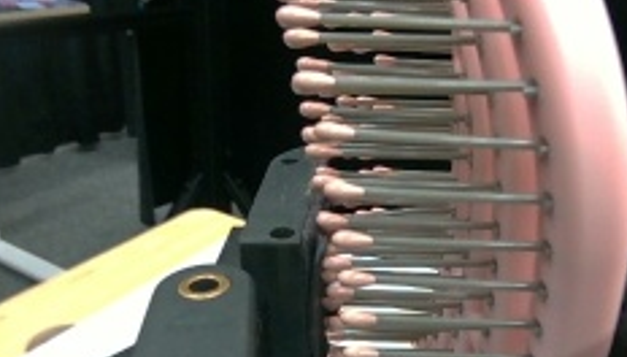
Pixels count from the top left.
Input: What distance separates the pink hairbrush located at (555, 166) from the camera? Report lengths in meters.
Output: 0.07
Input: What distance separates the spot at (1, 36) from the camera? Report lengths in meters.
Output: 1.13
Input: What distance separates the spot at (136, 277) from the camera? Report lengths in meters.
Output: 0.56
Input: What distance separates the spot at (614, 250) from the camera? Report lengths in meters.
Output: 0.07
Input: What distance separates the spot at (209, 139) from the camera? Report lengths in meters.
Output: 1.50
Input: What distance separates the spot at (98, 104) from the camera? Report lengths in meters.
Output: 2.51
